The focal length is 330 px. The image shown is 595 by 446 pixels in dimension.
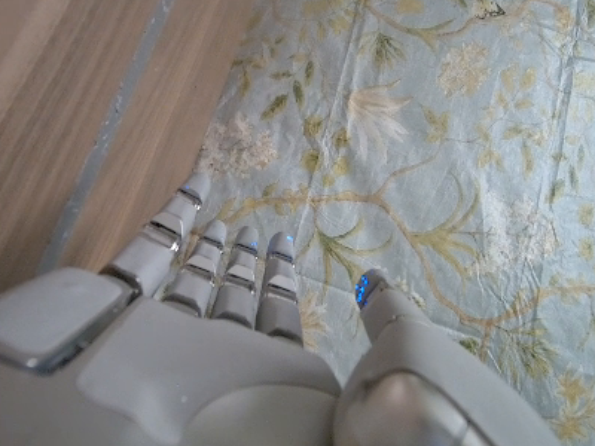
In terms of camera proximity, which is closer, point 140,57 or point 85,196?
point 85,196

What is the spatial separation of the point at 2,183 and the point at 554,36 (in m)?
0.741

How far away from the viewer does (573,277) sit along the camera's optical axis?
0.542 meters

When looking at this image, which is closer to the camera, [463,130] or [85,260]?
[85,260]

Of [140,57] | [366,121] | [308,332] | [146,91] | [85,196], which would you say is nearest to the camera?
[85,196]

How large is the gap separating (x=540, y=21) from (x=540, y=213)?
28.4 centimetres

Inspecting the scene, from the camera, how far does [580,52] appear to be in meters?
0.598

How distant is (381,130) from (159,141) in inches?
13.03

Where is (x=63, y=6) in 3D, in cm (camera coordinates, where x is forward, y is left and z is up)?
(13.3, 9.9, 8.4)

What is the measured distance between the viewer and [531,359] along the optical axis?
1.666 ft

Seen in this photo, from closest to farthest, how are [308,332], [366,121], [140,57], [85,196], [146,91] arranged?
[85,196] → [140,57] → [146,91] → [308,332] → [366,121]

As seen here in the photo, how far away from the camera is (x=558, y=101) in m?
0.570

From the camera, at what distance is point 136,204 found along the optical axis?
288 mm

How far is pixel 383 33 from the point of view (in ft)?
1.782

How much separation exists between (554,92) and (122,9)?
0.627 metres

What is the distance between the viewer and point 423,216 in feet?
1.648

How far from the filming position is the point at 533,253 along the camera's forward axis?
0.526m

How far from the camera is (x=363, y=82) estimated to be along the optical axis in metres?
0.524

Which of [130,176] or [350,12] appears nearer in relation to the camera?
[130,176]

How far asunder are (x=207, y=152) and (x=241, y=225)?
0.115 meters

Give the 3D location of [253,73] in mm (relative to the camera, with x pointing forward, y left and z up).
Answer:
(518, 71, 212)

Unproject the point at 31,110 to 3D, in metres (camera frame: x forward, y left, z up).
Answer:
(0.130, 0.113, 0.044)

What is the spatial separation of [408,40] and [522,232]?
1.031ft
